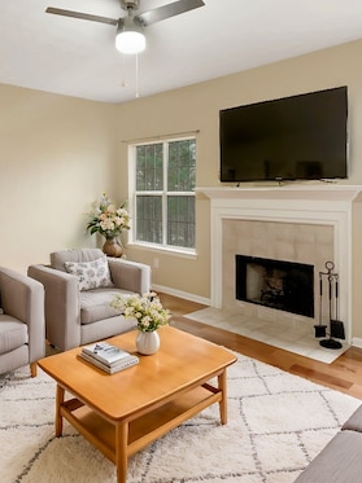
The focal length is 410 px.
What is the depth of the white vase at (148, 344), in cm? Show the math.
Edge pixels: (148, 331), (148, 355)
Actual size ≈ 15.1 cm
Size in the image = 355 − 331 = 24 px
Distance = focal length × actual size ÷ size in the image = 410 × 15.1 ÷ 24 = 258.0 cm
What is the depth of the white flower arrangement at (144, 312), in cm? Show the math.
Edge pixels: (114, 308), (166, 308)
Actual size ≈ 32.0 cm
Size in the image = 166 − 114 = 52 px
Distance = focal length × actual size ÷ size in the image = 410 × 32.0 ÷ 52 = 252.3 cm
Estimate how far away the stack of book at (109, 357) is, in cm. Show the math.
Edge pixels: (84, 346), (130, 367)
Actual size ≈ 29.6 cm
Size in the image = √((130 − 84)² + (367 − 346)²) = 51 px
Distance = focal length × actual size ÷ size in the image = 410 × 29.6 ÷ 51 = 238.0 cm
